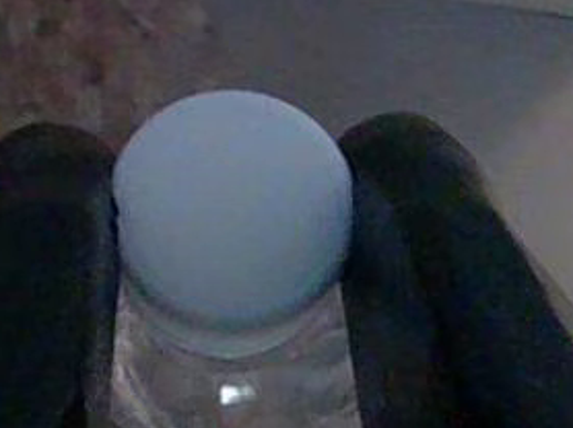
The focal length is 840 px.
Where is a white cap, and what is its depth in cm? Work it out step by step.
Pixel: (229, 184)
Opposite edges: (221, 91), (252, 352)
Span in the image = sqrt((252 - 221)**2 + (352 - 91)**2) = 263 px
Real span ~ 2.9 cm
Distance = focal length * real span / span in the image = 840 * 2.9 / 263 = 9.3 cm
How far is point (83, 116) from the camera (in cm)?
66.7
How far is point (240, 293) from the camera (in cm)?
8.5
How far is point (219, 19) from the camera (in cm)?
66.1
